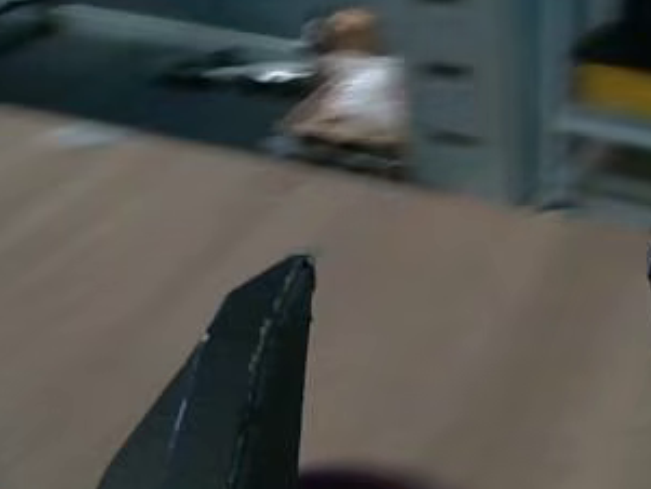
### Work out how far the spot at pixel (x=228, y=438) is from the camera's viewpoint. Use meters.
roughly 0.077 m

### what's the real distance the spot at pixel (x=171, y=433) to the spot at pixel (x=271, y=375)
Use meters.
roughly 0.011 m

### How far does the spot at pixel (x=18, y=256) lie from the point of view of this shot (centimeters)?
roughly 53.1 cm

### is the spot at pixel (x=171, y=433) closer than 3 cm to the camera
nope

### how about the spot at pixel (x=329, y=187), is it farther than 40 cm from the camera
yep

